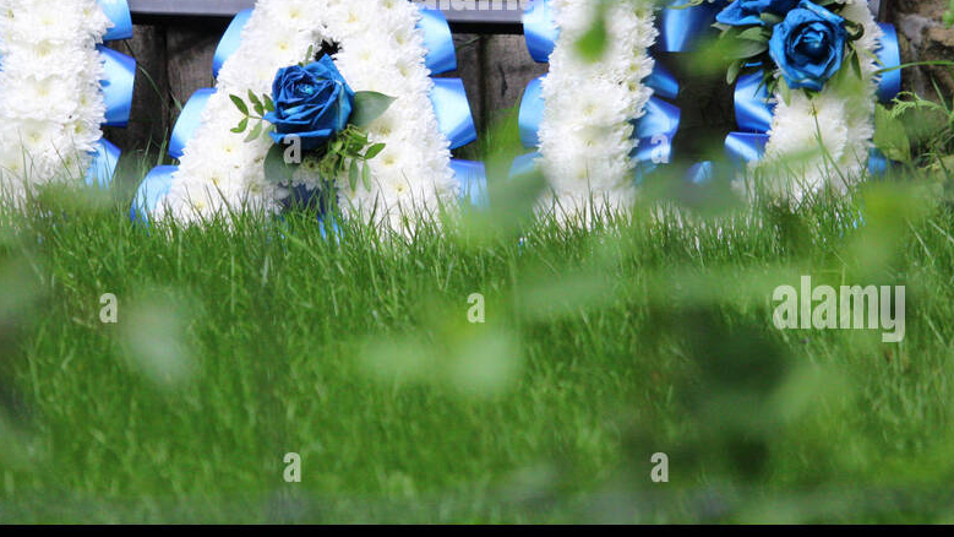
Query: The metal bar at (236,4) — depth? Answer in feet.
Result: 5.6 feet.
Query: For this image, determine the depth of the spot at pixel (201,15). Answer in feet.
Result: 5.6 feet.
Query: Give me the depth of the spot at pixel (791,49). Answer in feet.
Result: 5.0 feet.
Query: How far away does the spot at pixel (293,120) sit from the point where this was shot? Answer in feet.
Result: 5.0 feet.
